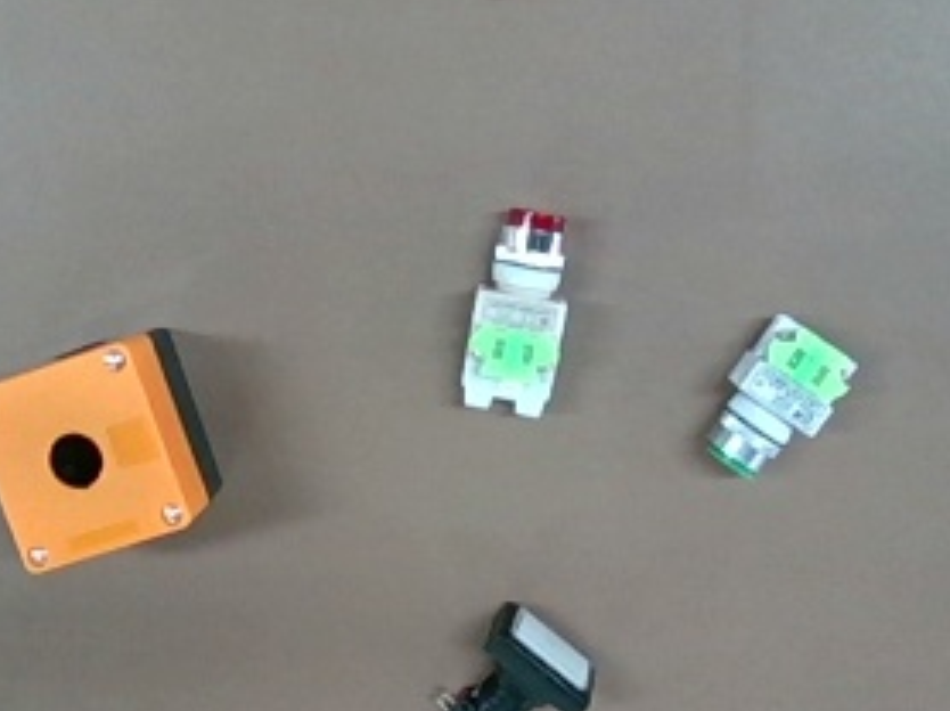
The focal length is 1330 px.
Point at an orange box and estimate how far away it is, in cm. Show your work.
Location: (93, 446)
Endpoints: (61, 356), (129, 546)
Apparent size = sqrt((129 - 61)^2 + (546 - 356)^2) = 202 px
Actual size: about 7.9 cm
Depth = focal length * actual size / apparent size = 1330 * 7.9 / 202 = 52.0 cm
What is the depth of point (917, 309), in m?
0.55
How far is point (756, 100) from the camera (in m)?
0.54
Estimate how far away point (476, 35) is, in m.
0.54
